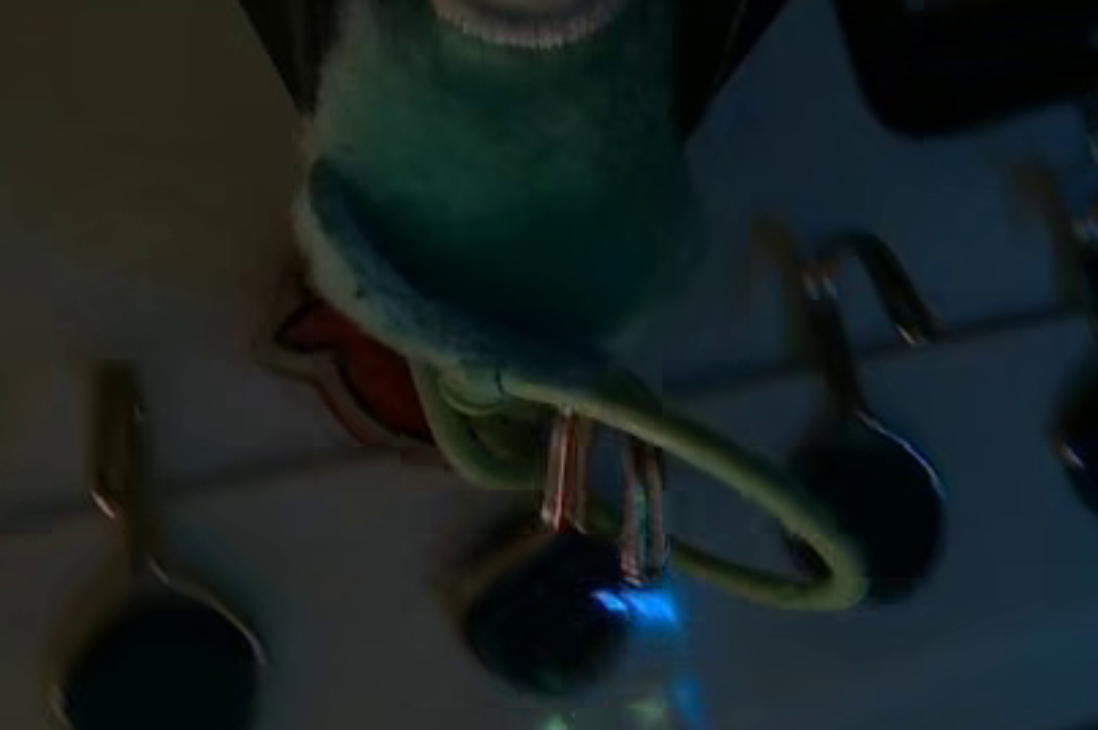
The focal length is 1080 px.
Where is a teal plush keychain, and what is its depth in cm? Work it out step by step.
Pixel: (494, 213)
Opposite edges: (306, 258), (675, 151)
Apparent size = sqrt((675 - 306)^2 + (258 - 151)^2) = 384 px
Real size: about 2.8 cm
Depth = focal length * real size / apparent size = 1080 * 2.8 / 384 = 7.9 cm
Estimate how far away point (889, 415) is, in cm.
13.2
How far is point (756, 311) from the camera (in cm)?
12.8
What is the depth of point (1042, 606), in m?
0.14
